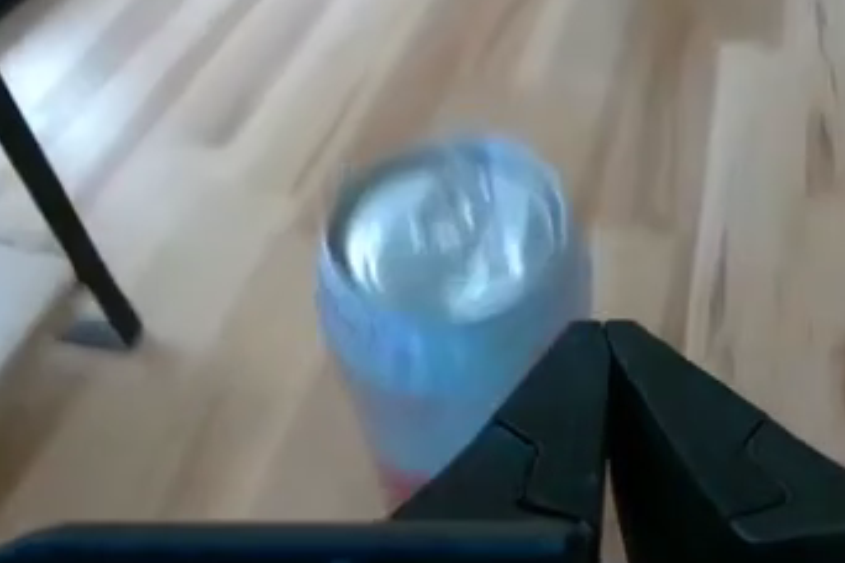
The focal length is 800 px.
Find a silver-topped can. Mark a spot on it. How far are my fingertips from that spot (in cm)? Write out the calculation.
Where the fingertips would meet: at (608, 359), depth ≈ 11.0 cm
Silver-topped can: at (455, 253), depth ≈ 17.3 cm
Ahead = object depth - fingertip depth = 17.3 - 11.0 = 6.3 cm
Right of the fingertips ≈ -2.7 cm
Down from the fingertips ≈ -1.2 cm
Total distance = √(ahead² + right² + down²) = √(6.3² + (-2.7)² + (-1.2)²) = 7.0 cm
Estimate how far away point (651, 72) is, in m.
0.414
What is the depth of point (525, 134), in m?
0.383
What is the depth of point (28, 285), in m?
0.268
